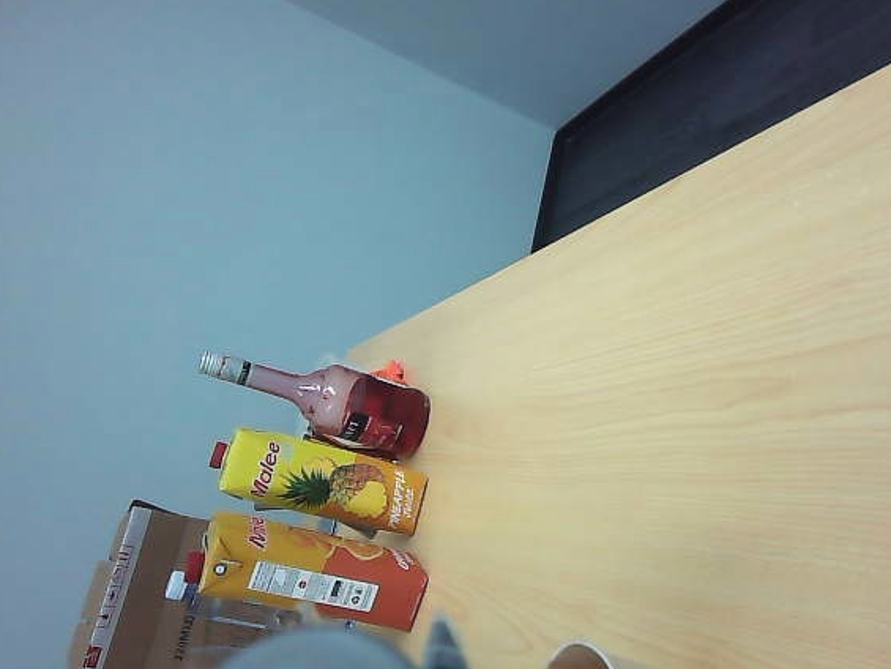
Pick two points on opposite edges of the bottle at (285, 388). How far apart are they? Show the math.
Real size: about 28.8 cm
Opposite edges: (198, 364), (426, 429)
Apparent size = sqrt((426 - 198)^2 + (429 - 364)^2) = 237 px
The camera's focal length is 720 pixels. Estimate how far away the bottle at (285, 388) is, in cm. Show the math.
Depth = focal length * real size / apparent size = 720 * 28.8 / 237 = 87.5 cm
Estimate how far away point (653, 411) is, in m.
0.52
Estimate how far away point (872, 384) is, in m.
0.37
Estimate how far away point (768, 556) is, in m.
0.39
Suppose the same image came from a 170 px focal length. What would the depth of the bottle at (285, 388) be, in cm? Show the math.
Depth = focal length * real size / apparent size = 170 * 28.8 / 237 = 20.7 cm
